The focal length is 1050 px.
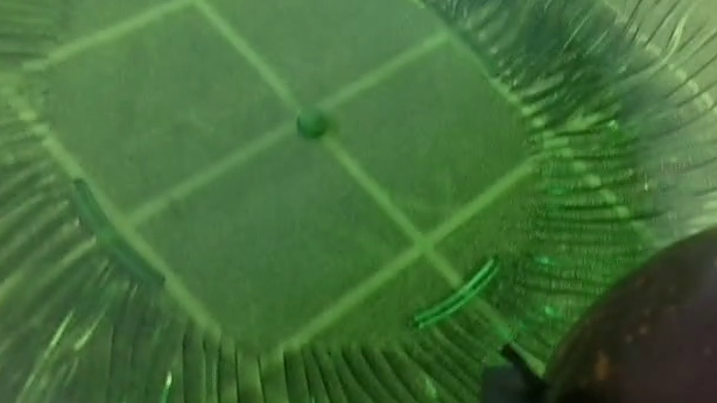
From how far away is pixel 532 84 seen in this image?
271 mm

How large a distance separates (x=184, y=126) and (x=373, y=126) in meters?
0.045

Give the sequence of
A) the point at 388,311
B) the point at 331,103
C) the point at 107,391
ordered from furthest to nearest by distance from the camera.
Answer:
the point at 331,103 → the point at 388,311 → the point at 107,391

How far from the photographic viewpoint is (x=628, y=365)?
0.325 ft

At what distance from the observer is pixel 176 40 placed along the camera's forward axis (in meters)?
0.248

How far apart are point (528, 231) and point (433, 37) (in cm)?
6.0

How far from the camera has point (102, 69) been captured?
0.236m

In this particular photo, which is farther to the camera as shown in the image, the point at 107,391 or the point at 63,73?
the point at 63,73

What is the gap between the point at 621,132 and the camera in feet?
0.856

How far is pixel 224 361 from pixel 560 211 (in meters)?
0.091

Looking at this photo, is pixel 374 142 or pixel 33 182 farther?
pixel 374 142

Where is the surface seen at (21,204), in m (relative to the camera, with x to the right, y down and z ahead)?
(-0.066, 0.001, 0.213)

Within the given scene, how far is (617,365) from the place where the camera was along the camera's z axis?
100 millimetres

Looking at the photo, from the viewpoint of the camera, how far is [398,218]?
24.0cm

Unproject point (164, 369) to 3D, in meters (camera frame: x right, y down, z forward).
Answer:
(-0.037, 0.032, 0.203)

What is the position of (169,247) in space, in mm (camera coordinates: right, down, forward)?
(-39, 9, 219)

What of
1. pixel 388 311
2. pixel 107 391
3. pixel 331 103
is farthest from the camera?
pixel 331 103

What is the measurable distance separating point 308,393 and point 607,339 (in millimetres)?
113

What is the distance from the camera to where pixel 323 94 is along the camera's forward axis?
254 millimetres

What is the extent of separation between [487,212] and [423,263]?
0.023 m

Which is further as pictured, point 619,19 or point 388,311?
point 619,19

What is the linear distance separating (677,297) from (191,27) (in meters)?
0.173

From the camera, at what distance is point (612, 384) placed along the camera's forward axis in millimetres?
99
